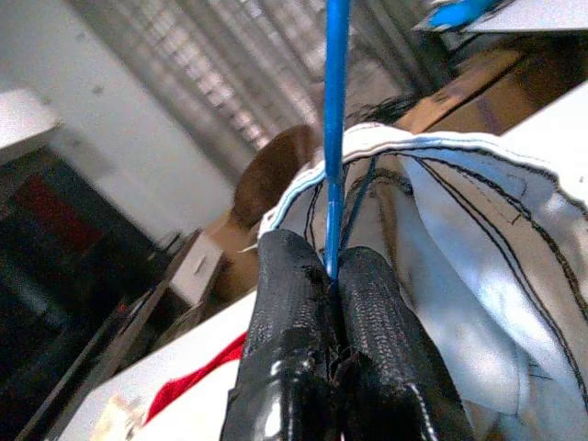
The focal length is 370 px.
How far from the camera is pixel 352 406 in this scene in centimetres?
6.0

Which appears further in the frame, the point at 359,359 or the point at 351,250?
the point at 351,250

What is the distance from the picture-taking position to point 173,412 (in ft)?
1.550

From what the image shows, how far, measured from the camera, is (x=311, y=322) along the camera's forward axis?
6.2 centimetres

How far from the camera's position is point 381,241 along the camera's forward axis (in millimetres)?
147

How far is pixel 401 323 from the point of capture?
64mm

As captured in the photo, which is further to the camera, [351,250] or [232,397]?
[351,250]

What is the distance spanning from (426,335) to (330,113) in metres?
0.042

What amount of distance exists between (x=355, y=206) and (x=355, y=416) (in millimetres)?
75

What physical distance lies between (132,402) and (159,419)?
35.8 cm

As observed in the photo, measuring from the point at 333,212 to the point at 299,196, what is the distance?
24 mm

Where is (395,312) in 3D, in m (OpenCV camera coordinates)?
(0.018, 0.017, 0.066)

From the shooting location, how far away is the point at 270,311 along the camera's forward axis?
0.212 feet

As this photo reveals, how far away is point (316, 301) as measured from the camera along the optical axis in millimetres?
67

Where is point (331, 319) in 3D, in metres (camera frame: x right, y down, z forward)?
(0.007, 0.018, 0.067)

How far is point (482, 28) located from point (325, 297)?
1217 mm

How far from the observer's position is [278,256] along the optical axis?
80 millimetres

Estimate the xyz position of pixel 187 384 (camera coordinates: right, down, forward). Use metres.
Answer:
(-0.176, 0.272, 0.604)

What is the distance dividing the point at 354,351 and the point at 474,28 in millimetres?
1272

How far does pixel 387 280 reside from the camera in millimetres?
75
